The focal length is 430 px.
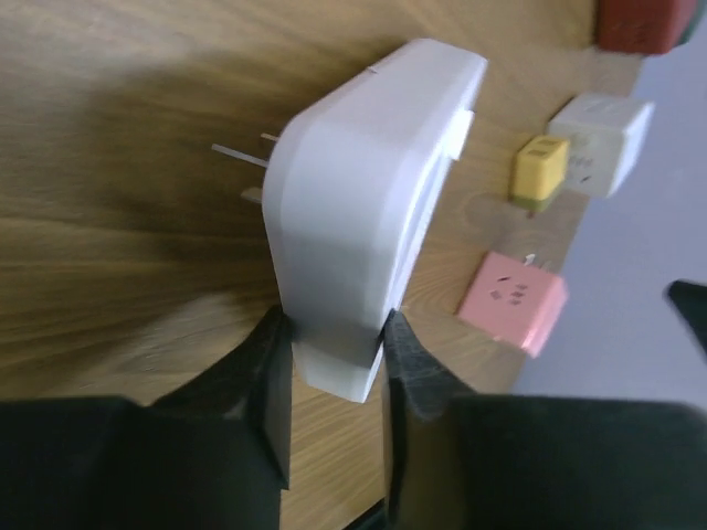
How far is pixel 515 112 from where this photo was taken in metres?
0.292

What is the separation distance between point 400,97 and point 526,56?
8.47 inches

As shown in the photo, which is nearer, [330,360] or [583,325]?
[330,360]

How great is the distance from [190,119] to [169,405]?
85 millimetres

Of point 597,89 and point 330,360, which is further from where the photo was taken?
point 597,89

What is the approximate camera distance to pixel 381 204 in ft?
0.267

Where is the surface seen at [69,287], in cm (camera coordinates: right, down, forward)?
(-7.7, 0.4, 11.4)

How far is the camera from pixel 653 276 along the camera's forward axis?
0.552 meters

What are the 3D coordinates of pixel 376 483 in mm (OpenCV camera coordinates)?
(16, 170, 346)

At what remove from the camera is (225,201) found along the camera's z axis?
0.142 meters

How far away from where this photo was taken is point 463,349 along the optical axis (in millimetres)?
390

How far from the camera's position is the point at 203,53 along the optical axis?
4.70 inches

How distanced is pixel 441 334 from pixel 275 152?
270mm

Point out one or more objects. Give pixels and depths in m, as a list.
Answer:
- adapter (365, 188): 0.082 m
- thin prongs (238, 155): 0.136 m

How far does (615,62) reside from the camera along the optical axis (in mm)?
431

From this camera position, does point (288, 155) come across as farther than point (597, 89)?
No

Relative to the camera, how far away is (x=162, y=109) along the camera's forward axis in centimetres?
11.6

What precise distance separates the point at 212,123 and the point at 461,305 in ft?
0.839
